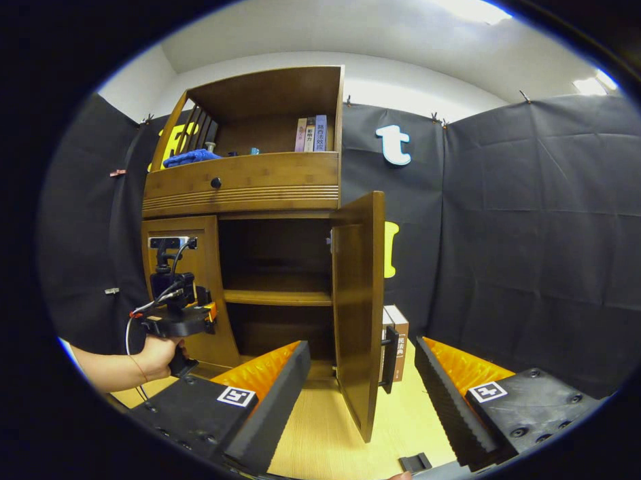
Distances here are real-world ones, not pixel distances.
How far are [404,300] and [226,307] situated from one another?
0.879 meters

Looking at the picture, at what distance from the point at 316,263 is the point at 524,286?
0.860 meters

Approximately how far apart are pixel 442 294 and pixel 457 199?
0.580 metres

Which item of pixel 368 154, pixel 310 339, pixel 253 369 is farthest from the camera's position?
pixel 368 154

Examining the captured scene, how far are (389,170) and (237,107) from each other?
0.802 m

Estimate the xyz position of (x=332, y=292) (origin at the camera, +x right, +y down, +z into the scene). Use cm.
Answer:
(2.4, 12.8, 45.7)

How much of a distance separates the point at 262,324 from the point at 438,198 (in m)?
1.132

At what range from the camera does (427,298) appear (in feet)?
3.424

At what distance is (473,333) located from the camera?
0.748 m

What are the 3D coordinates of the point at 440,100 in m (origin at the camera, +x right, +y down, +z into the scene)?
(0.779, -1.147, 1.061)

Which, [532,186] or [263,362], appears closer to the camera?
[263,362]

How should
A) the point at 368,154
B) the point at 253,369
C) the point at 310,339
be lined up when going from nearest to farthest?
the point at 253,369, the point at 310,339, the point at 368,154

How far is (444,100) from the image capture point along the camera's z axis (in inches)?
41.88

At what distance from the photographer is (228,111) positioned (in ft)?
2.360

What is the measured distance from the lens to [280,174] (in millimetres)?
456

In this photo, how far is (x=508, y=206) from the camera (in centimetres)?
65.1

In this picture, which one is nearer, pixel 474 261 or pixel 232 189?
pixel 232 189

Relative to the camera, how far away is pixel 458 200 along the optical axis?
934 millimetres

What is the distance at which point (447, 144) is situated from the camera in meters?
1.008

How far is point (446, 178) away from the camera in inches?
39.97

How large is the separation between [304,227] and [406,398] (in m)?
0.769

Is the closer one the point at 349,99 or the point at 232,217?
the point at 232,217

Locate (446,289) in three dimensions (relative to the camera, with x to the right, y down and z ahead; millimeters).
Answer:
(643, 294, 958)
